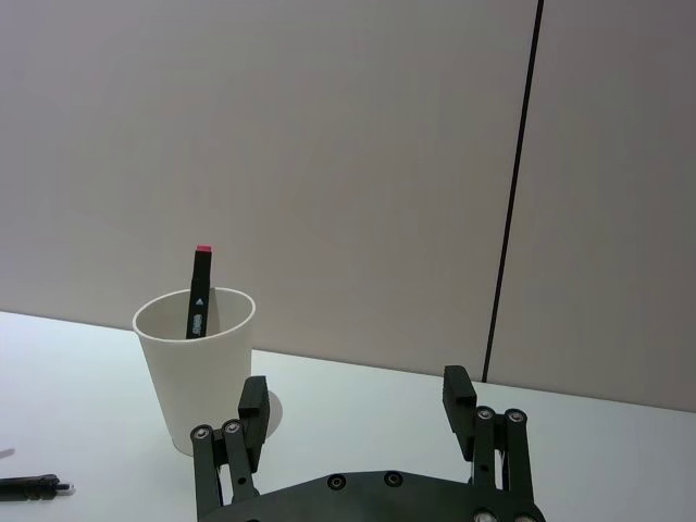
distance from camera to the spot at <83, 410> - 15 inches
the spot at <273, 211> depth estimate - 17 inches
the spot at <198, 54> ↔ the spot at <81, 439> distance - 14 inches
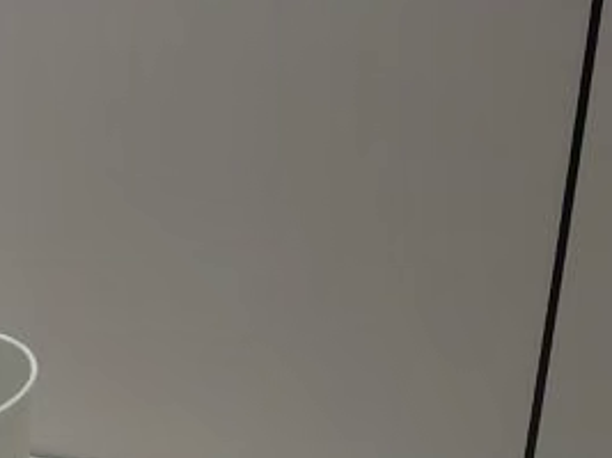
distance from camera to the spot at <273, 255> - 16 inches
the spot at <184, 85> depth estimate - 16 inches
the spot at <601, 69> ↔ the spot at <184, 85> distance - 7 inches
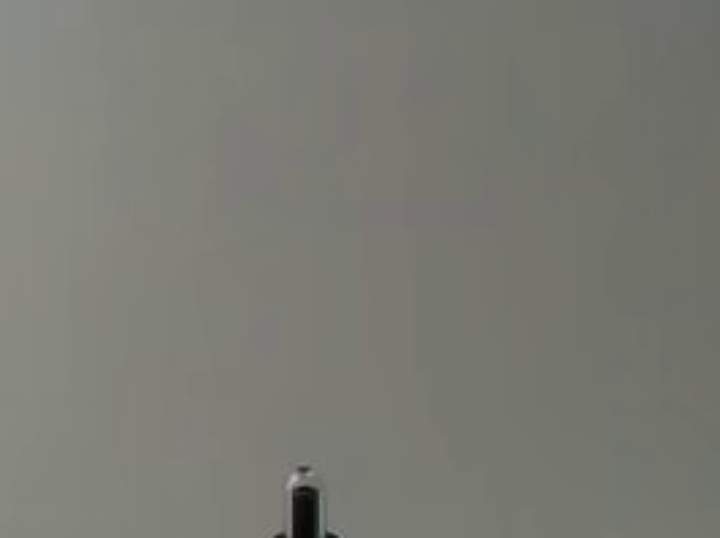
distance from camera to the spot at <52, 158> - 16 inches
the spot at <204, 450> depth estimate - 18 inches
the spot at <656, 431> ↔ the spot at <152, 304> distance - 8 inches
